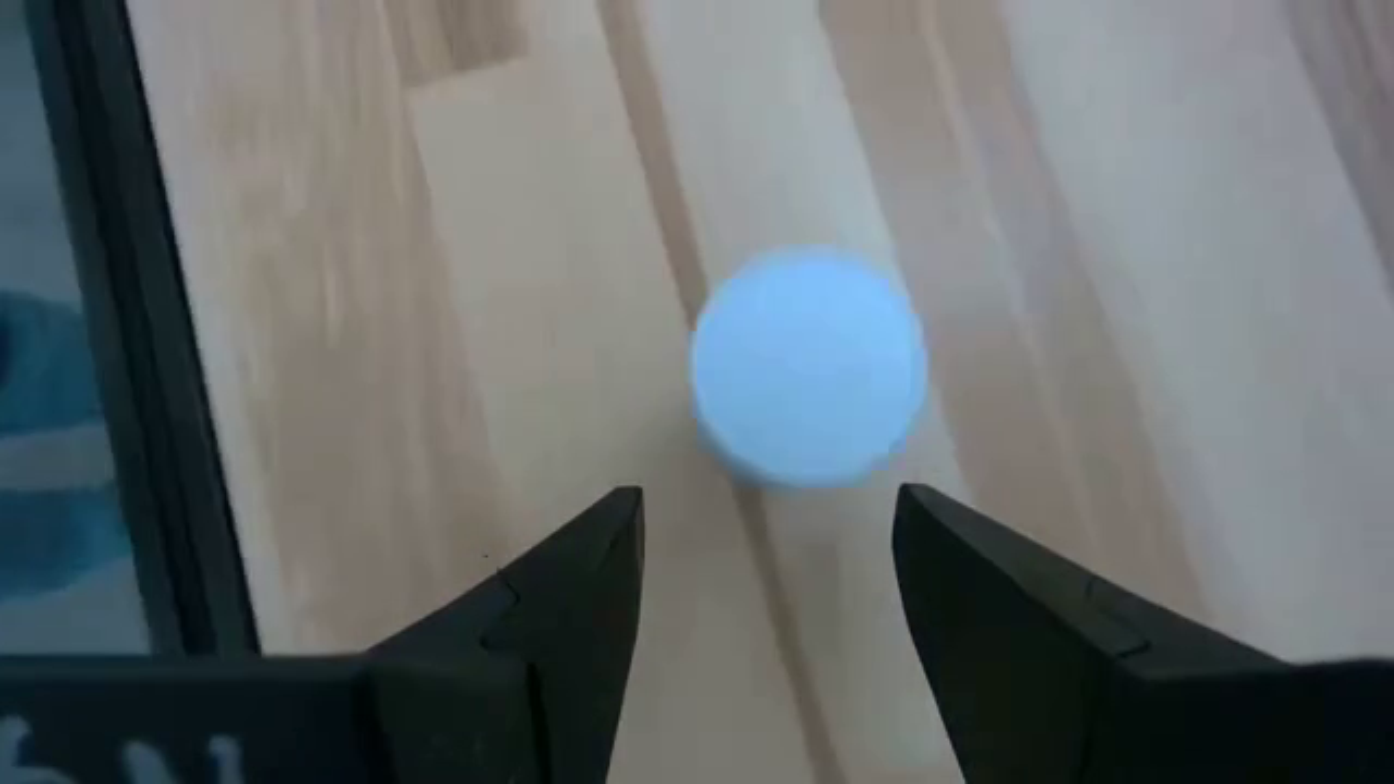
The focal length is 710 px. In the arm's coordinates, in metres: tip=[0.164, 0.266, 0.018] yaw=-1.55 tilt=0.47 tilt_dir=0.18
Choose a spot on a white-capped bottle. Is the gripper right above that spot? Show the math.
White-capped bottle: pixel (806, 369)
Going straight down, the gripper lands at: (773, 506)
Error right in the picture ≈ 0.002 m
Error up in the picture ≈ 0.018 m
Picture right, in the arm's axes = (cos(yaw), sin(yaw)) = (cos(-1.55), sin(-1.55)) = (0.021, -1.000)
Picture up, in the arm's axes = (-sin(yaw), cos(yaw)) = (1.000, 0.021)
Move = error right × picture right + error up × picture up = 0.002 × (0.021, -1.000) + 0.018 × (1.000, 0.021) = (0.018, -0.002) m
Goal = tip + move = (0.164, 0.266) + (0.018, -0.002) = (0.182, 0.264) m
Distance to move = √(0.018² + (-0.002)²) = 0.018 m
Lined up (within 0.02 m)? 0.018 < 0.02, so yes
